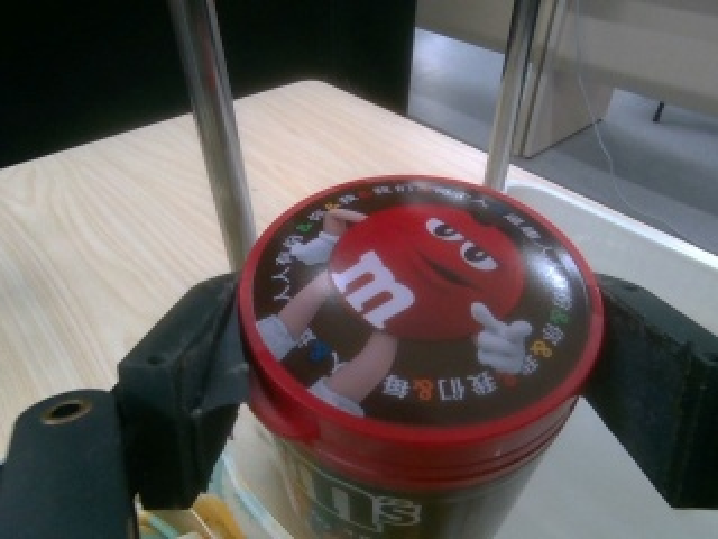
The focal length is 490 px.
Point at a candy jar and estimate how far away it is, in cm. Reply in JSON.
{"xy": [420, 337], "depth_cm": 7.7}
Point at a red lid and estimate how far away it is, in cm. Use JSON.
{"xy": [420, 297], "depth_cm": 8.2}
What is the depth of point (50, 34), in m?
0.706
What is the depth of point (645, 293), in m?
0.086
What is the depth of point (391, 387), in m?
0.071
